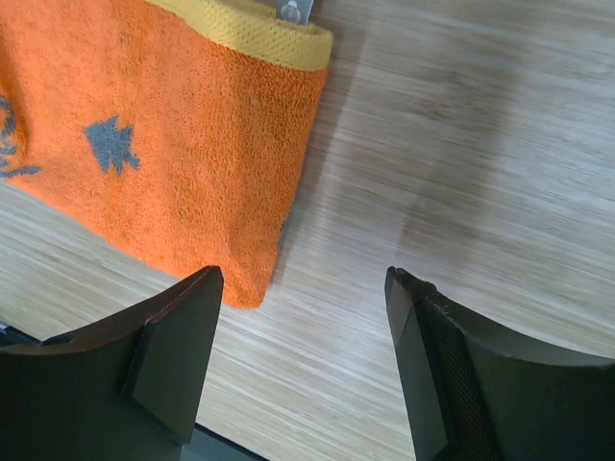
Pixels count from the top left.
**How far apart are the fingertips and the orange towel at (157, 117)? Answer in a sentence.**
The orange towel at (157, 117) lies roughly 8.5 cm from the fingertips.

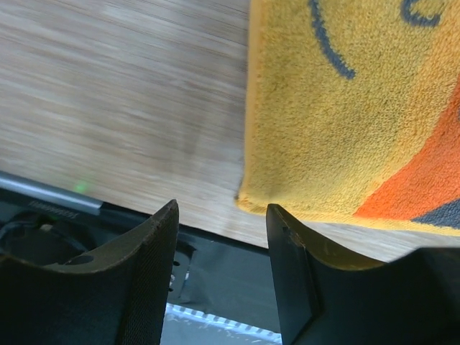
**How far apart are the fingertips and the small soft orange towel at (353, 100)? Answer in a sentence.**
The small soft orange towel at (353, 100) lies roughly 8.1 cm from the fingertips.

